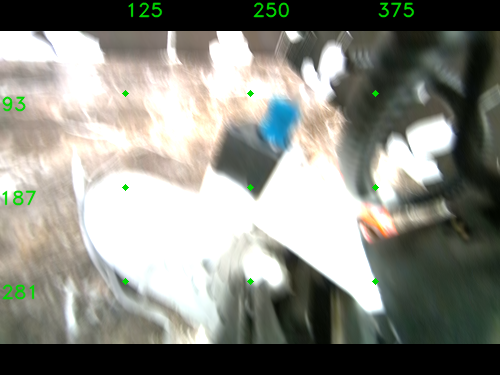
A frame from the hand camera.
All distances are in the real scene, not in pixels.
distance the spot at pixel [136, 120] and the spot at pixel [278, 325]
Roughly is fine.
321mm

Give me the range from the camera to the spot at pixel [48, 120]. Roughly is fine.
236mm

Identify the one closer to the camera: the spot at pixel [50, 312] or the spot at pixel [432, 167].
the spot at pixel [50, 312]

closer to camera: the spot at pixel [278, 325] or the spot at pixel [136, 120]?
the spot at pixel [278, 325]

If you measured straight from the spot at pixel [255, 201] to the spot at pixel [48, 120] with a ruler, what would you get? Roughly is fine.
323mm

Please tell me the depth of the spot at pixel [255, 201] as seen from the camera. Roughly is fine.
80mm

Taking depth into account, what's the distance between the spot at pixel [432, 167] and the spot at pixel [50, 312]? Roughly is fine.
784mm

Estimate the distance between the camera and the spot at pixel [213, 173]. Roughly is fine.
84mm

